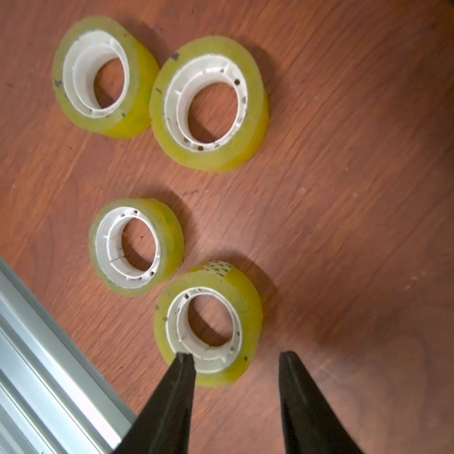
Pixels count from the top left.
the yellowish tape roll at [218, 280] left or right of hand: left
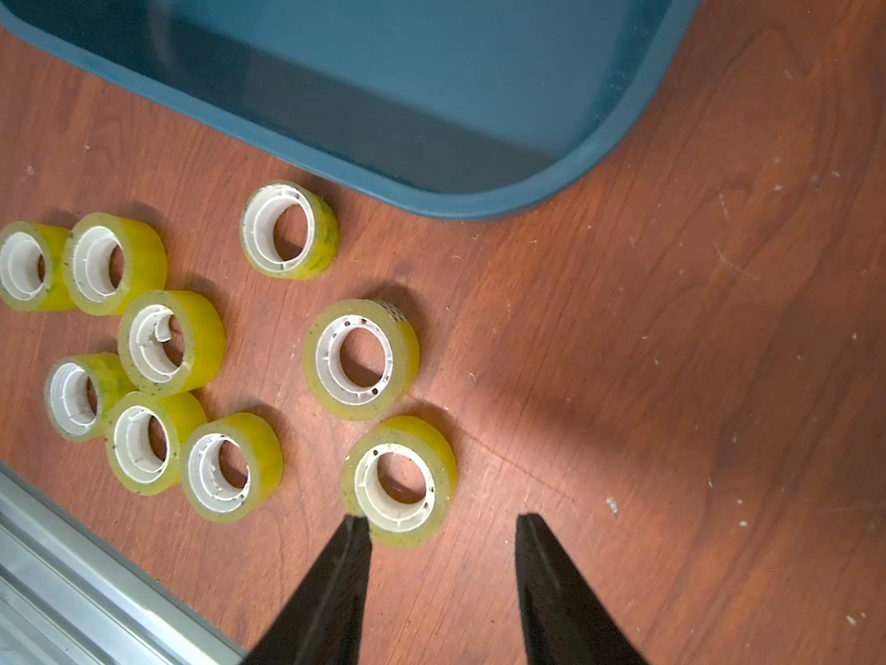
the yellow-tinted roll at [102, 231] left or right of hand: left
